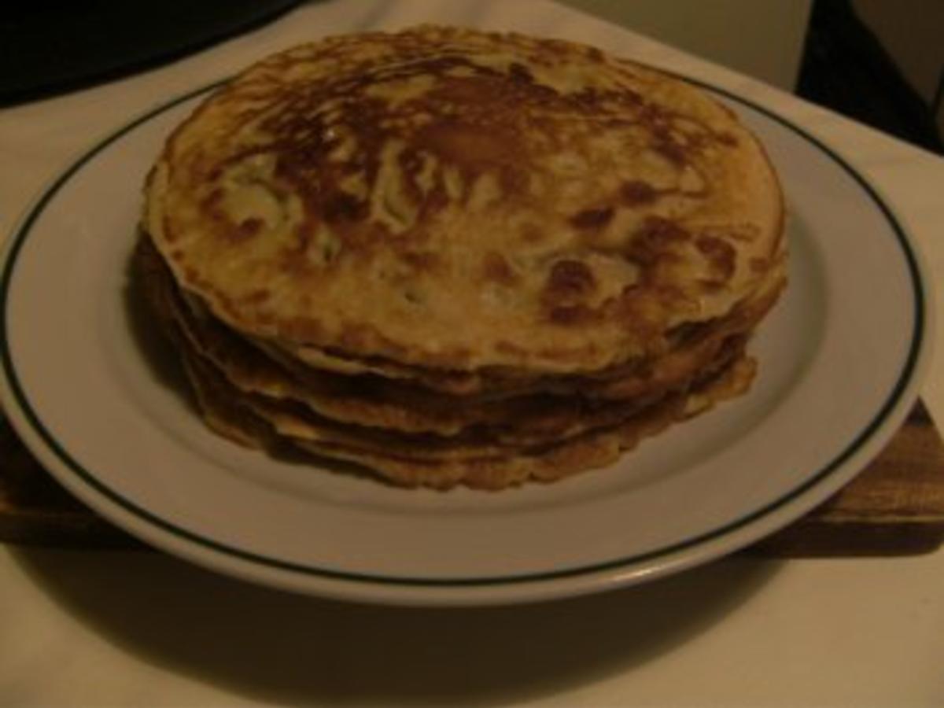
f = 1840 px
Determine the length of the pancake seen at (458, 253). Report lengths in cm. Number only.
19.5
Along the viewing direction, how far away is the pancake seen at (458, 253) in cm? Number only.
54.5
